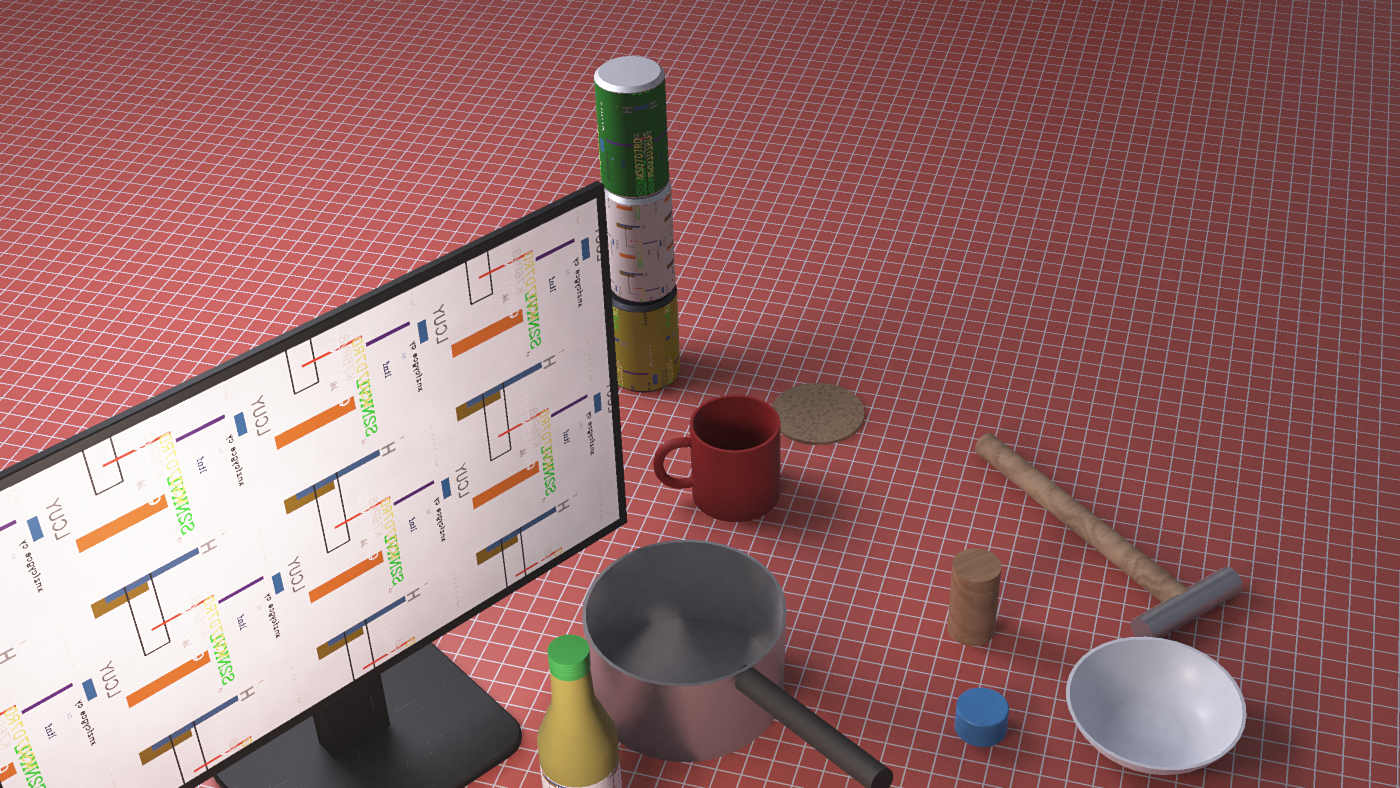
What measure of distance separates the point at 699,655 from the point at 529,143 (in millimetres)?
898

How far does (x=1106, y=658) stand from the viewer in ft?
5.227

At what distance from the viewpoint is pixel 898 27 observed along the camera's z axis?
8.331ft

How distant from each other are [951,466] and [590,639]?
1.535 feet

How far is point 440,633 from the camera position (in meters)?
1.557

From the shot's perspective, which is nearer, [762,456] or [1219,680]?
[1219,680]

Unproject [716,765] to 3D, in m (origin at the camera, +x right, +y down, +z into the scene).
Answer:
(0.014, 0.307, 1.553)

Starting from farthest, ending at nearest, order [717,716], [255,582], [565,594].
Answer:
1. [565,594]
2. [717,716]
3. [255,582]

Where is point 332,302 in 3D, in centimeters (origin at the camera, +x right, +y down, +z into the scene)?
(-40.6, -10.1, 207.8)

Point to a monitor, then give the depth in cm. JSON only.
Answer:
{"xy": [317, 533], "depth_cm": 140.4}

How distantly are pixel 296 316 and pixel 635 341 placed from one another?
1.356 feet

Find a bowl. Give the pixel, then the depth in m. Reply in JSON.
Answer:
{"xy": [1155, 705], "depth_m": 1.586}

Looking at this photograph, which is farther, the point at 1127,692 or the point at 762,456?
the point at 762,456

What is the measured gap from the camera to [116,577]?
129.1 cm

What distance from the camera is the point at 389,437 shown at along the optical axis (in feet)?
4.622

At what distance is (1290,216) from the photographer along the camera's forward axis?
85.04 inches

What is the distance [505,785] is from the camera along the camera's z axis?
5.061 ft

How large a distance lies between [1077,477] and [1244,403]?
0.214 meters

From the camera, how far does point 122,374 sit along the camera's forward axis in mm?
1987
